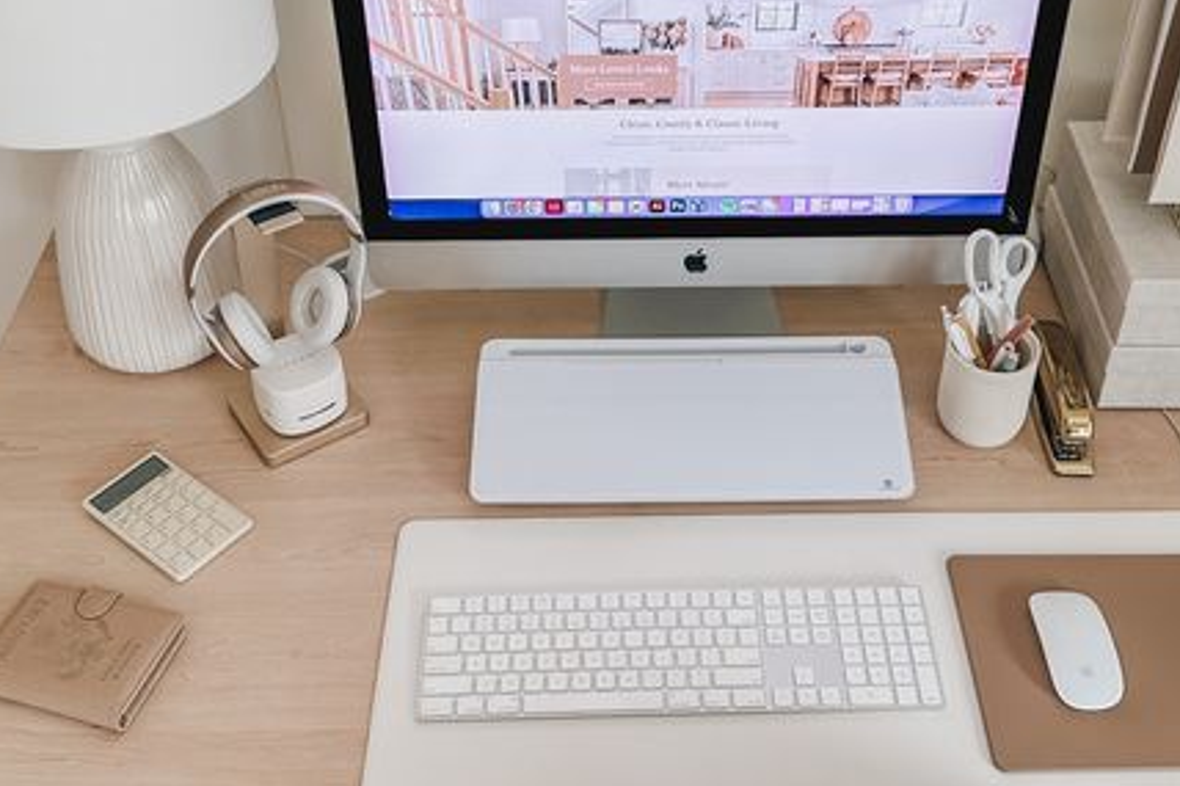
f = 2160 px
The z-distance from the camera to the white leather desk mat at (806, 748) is 1.68 m.
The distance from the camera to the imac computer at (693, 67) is 1.84 m.
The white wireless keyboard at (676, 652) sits 1.73 m from the camera.
